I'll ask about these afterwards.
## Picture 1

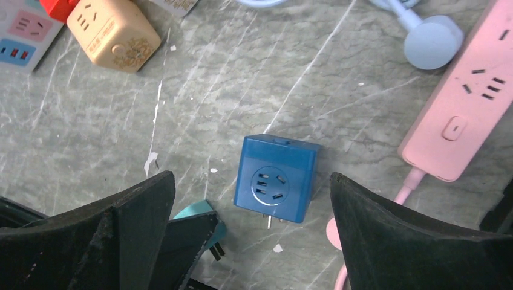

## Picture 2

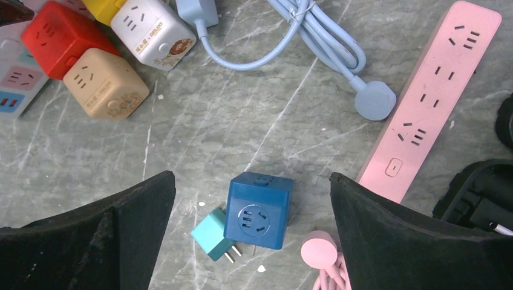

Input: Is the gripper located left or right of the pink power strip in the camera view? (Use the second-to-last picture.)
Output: left
